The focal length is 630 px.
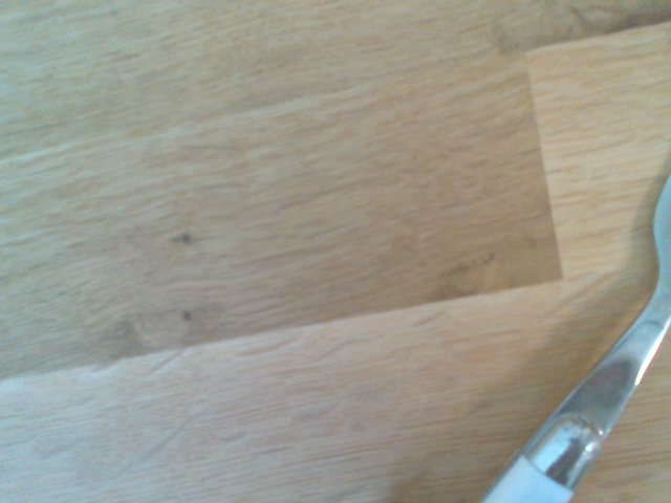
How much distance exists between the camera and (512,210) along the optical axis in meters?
0.143

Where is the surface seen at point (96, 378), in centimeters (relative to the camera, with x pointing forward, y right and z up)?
(15.2, -5.7, -3.2)

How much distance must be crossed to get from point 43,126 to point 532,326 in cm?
12.0

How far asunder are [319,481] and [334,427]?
0.045ft

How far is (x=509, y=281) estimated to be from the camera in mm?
145

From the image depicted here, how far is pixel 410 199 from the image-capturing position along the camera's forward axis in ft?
0.472

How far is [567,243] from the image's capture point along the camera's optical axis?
0.470ft

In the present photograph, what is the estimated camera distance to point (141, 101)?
14.5cm

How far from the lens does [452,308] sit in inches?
5.75

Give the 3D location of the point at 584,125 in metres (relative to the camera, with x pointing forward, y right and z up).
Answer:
(0.140, 0.054, 0.026)

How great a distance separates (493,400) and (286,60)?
0.298 ft

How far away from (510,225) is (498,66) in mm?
35

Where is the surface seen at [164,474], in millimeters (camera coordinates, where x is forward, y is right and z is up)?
(154, -41, -55)

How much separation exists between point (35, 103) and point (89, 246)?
0.114ft

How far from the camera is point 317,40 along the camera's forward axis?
0.465 ft

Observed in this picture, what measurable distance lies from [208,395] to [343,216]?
0.175ft

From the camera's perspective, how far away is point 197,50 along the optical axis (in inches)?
5.64

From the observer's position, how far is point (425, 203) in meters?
0.144
